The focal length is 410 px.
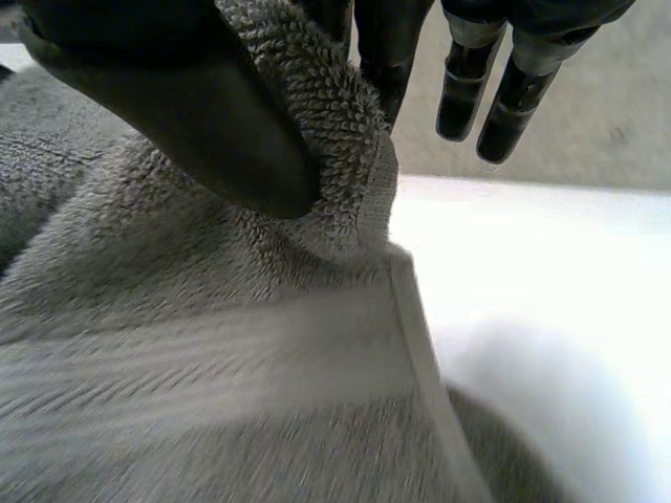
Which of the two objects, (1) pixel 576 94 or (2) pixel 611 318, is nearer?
(2) pixel 611 318

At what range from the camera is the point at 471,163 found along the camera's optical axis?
0.668m

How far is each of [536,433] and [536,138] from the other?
45.2 cm

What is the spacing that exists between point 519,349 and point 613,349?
75mm

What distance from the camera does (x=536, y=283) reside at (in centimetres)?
41.0

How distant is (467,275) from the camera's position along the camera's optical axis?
1.425 feet

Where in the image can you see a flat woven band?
(211,347)

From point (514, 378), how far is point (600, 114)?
41.6 cm

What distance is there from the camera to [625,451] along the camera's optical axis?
10.85 inches

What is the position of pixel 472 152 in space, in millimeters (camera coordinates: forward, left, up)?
(660, -225, 153)

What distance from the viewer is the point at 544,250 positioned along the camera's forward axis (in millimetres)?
455

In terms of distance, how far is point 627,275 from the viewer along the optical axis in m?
0.406

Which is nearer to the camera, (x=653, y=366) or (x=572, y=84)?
(x=653, y=366)

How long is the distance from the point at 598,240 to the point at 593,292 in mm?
101

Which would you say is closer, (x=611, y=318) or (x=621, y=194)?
(x=611, y=318)

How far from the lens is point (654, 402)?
11.80 inches

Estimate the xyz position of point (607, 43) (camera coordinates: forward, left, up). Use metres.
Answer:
(0.518, -0.349, 0.259)

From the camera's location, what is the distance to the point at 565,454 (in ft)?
0.913
